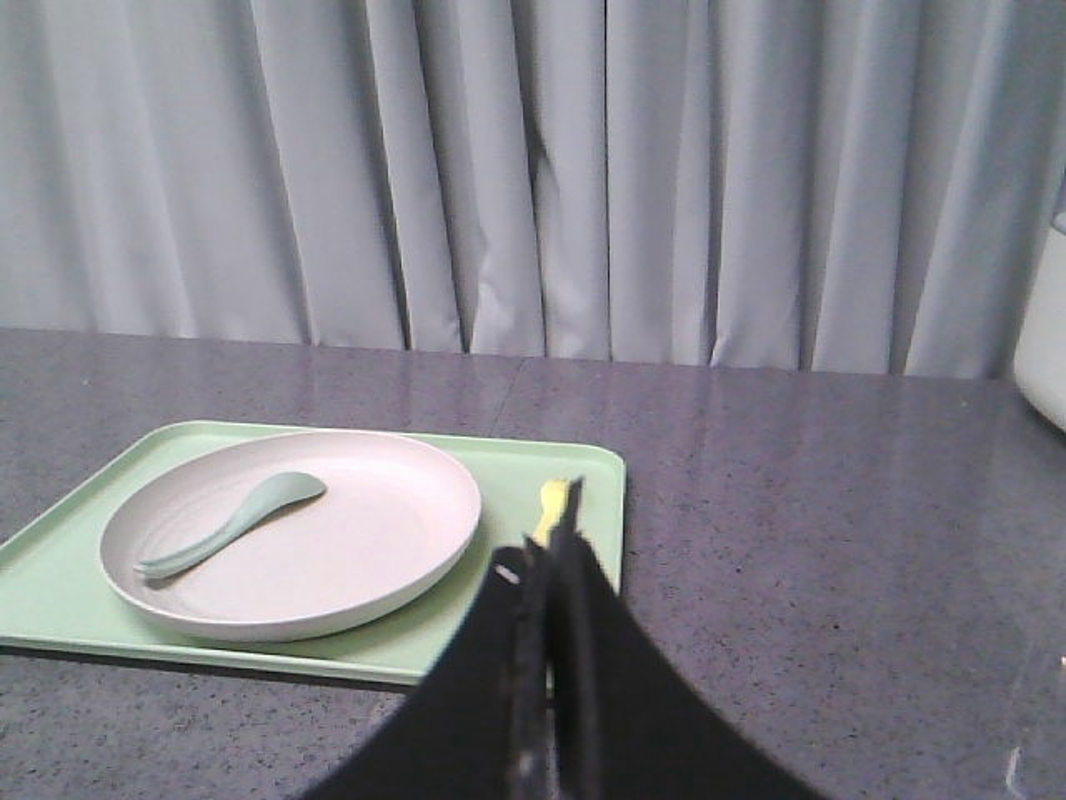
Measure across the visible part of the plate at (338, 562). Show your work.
Actual size ≈ 21.5 cm
Edge pixels: (106, 574), (480, 499)
Apparent size = √((480 − 106)² + (574 − 499)²) = 381 px
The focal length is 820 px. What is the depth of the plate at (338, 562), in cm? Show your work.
Depth = focal length × actual size / apparent size = 820 × 21.5 / 381 = 46.3 cm
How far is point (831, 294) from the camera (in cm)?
81.3
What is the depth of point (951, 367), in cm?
82.3
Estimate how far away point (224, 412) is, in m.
0.73
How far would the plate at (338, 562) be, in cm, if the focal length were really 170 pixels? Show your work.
Depth = focal length × actual size / apparent size = 170 × 21.5 / 381 = 9.6 cm
